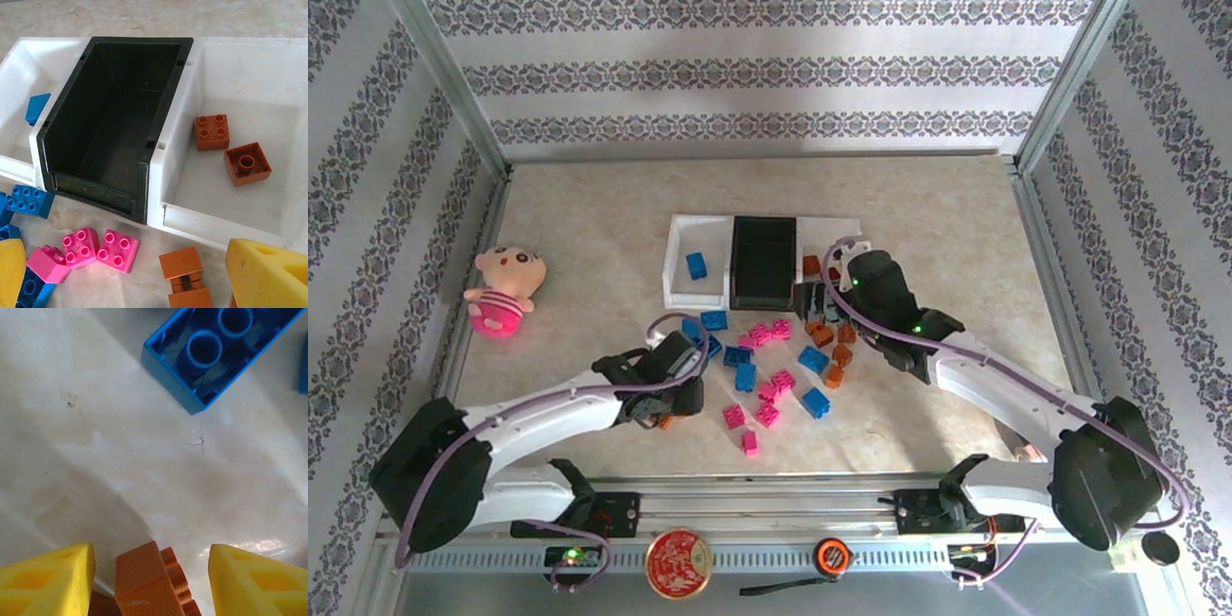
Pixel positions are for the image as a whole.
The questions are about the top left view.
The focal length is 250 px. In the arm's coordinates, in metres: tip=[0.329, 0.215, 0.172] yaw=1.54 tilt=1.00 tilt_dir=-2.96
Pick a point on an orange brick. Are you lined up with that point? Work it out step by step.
Orange brick: pixel (183, 269)
Spot straight below the gripper: (176, 276)
Offset right in the image ≈ 0.007 m
Offset up in the image ≈ 0.005 m
Image right, in the arm's axes = (cos(yaw), sin(yaw)) = (cos(1.54), sin(1.54)) = (0.031, 1.000)
Image up, in the arm's axes = (-sin(yaw), cos(yaw)) = (-1.000, 0.031)
Move = offset right × image right + offset up × image up = 0.007 × (0.031, 1.000) + 0.005 × (-1.000, 0.031) = (-0.005, 0.007) m
New position = tip + move = (0.329, 0.215) + (-0.005, 0.007) = (0.324, 0.222) m
Distance to move = √((-0.005)² + 0.007²) = 0.009 m
Lined up (within 0.02 m)? 0.009 < 0.02, so yes
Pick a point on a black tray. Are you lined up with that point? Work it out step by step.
Black tray: pixel (95, 189)
Spot straight below the gripper: (176, 276)
Offset right in the image ≈ -0.067 m
Offset up in the image ≈ 0.078 m
Image right, in the arm's axes = (cos(yaw), sin(yaw)) = (cos(1.54), sin(1.54)) = (0.031, 1.000)
Image up, in the arm's axes = (-sin(yaw), cos(yaw)) = (-1.000, 0.031)
Move = offset right × image right + offset up × image up = -0.067 × (0.031, 1.000) + 0.078 × (-1.000, 0.031) = (-0.080, -0.065) m
New position = tip + move = (0.329, 0.215) + (-0.080, -0.065) = (0.249, 0.150) m
Distance to move = √((-0.080)² + (-0.065)²) = 0.103 m
Lined up (within 0.02 m)? 0.103 ≥ 0.02, so no
